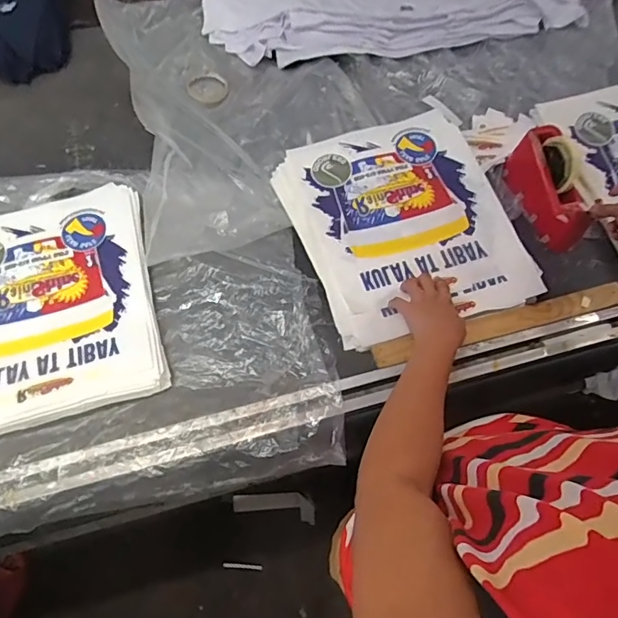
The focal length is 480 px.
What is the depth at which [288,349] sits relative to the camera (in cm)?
78.2

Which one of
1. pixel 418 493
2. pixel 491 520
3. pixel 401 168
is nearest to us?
pixel 491 520

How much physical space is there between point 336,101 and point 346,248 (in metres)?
0.35

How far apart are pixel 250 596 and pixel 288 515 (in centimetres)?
23.6

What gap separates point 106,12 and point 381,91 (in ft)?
2.06

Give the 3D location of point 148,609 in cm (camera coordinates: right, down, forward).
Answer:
(-43.8, 82.0, 131.8)

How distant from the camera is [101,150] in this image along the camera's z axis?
96.7 centimetres

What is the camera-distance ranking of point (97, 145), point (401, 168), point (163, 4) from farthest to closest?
point (163, 4), point (97, 145), point (401, 168)

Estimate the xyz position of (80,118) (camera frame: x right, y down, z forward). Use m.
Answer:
(-0.478, -0.399, 1.010)

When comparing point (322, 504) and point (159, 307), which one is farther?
point (322, 504)

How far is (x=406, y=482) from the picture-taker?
0.42 m

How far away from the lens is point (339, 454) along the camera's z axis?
0.73m

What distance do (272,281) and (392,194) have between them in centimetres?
26.6

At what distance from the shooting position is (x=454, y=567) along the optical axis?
0.973 feet

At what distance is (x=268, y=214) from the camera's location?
0.85 meters

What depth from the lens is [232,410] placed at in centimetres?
71.7

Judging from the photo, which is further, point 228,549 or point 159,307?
point 228,549

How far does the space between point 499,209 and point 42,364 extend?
2.620 ft

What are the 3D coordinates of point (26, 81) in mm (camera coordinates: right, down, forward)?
(-596, -481, 1018)

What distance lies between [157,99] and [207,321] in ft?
1.61

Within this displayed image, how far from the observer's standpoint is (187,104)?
0.96m

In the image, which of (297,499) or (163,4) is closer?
(163,4)

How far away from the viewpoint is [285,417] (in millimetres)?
715
